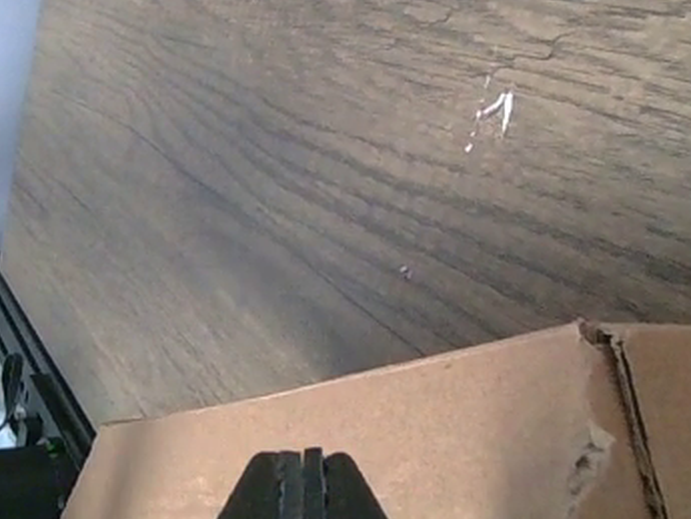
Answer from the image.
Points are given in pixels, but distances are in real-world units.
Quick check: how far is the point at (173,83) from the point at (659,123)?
280 mm.
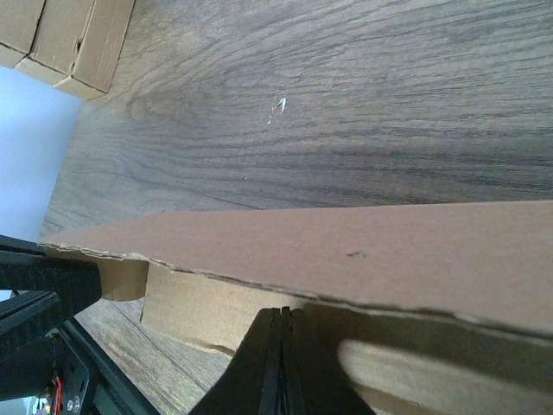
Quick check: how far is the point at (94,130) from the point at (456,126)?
518 mm.
